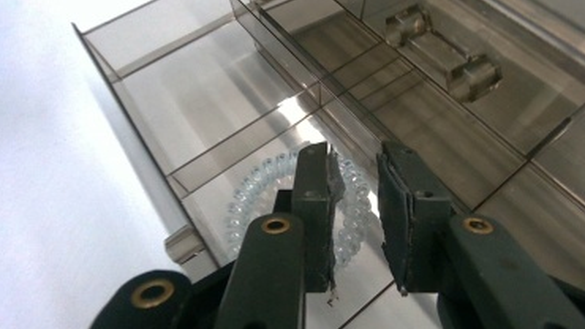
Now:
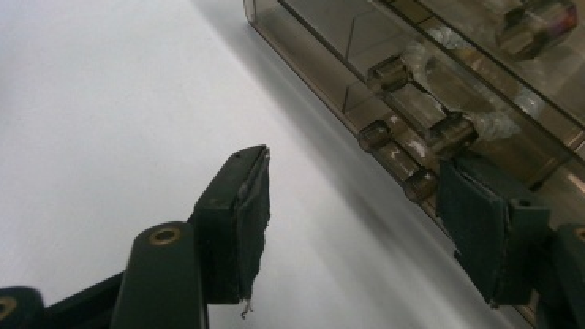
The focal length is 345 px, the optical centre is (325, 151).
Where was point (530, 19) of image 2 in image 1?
[467, 76]
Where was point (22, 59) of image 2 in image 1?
[64, 87]
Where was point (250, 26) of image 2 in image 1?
[258, 53]
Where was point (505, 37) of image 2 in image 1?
[452, 85]
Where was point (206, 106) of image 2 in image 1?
[222, 126]
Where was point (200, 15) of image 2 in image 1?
[214, 44]
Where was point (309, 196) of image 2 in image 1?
hidden
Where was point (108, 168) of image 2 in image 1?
[141, 180]
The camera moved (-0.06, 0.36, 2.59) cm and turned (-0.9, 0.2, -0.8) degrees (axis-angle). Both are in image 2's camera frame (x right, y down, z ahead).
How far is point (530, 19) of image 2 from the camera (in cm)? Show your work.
Same point in image 1: (467, 76)
Lens distortion: small
With the camera's turn undone = (467, 76) rotated by (0.9, -0.2, 0.8) degrees = (467, 72)
Shift in x = 467 - 530 = -63 px
Pixels from centre = 467 - 325 = 142 px
Depth = (focal length * move right - pixels from centre * move ahead) / shift = (345 * (-0.06) - 142 * 2.59) / (-63) = (-20.7 - 367.78) / (-63) = -388.48 / (-63) = 6.2 cm
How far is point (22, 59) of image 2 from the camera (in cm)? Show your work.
Same point in image 1: (64, 87)
Lens distortion: small
With the camera's turn undone = (64, 87) rotated by (0.9, -0.2, 0.8) degrees = (62, 78)
Shift in x = 62 - 22 = 40 px
Pixels from centre = 62 - 325 = -263 px
Depth = (focal length * move right - pixels from centre * move ahead) / shift = (345 * (-0.06) - (-263) * 2.59) / 40 = (-20.7 - (-681.17)) / 40 = 660.47 / 40 = 16.5 cm
